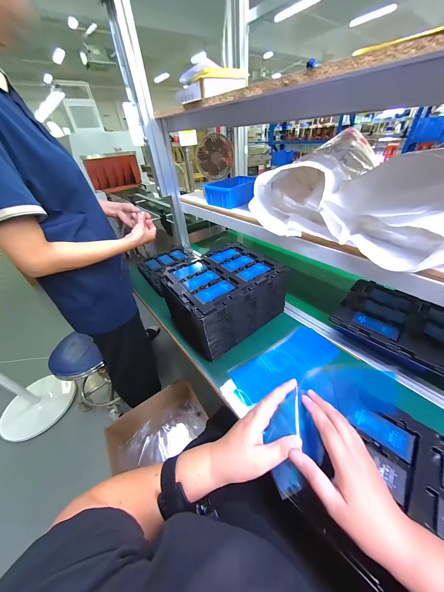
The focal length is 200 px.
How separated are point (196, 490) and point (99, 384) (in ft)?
3.77

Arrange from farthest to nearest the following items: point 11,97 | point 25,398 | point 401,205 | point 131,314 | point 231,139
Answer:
point 25,398
point 231,139
point 131,314
point 11,97
point 401,205

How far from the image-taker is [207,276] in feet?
1.62

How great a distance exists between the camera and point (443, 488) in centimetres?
26.6

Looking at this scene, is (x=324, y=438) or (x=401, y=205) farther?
(x=401, y=205)

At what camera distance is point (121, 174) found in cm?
217.4

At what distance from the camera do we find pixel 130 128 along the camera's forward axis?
0.68m

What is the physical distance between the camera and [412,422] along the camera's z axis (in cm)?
32.7

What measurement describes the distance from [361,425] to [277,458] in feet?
0.62

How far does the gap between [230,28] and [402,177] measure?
87.5 cm

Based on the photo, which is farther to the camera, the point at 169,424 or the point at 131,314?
the point at 169,424

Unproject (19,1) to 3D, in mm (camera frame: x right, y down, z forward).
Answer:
(-380, -553, 369)

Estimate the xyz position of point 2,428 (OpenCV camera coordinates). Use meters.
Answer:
(-1.183, 0.715, 1.062)

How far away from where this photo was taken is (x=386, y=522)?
0.640 ft

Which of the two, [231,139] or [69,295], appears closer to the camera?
[69,295]

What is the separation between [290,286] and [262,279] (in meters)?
0.68

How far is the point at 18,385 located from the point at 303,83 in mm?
1782

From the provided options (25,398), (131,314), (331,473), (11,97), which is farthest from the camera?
(25,398)

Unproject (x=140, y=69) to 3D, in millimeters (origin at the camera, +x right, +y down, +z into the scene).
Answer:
(-242, -669, 580)

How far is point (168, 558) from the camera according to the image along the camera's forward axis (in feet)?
0.52

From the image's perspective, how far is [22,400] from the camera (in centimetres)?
115.5

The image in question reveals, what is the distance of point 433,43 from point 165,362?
55.32 inches

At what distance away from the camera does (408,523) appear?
0.21 meters
